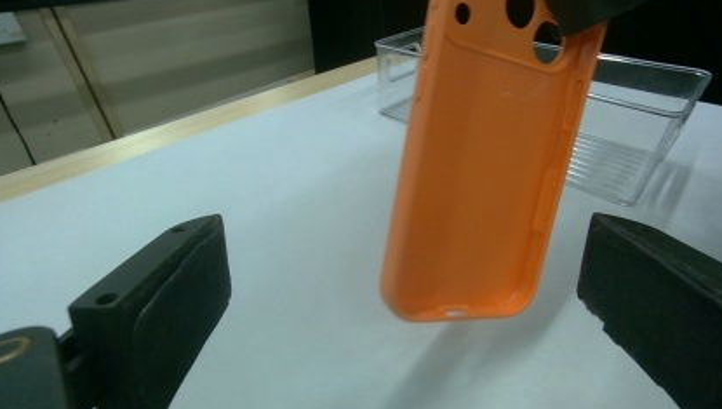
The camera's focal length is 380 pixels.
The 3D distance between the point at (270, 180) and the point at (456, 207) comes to 0.195 m.
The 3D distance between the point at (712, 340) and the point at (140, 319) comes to 0.093 m.
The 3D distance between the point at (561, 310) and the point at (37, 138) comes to 1.471 m.
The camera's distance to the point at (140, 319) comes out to 0.060 m.
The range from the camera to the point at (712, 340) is 0.062 m.
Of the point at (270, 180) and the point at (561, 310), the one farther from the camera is the point at (270, 180).
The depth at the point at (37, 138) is 1.150 m.
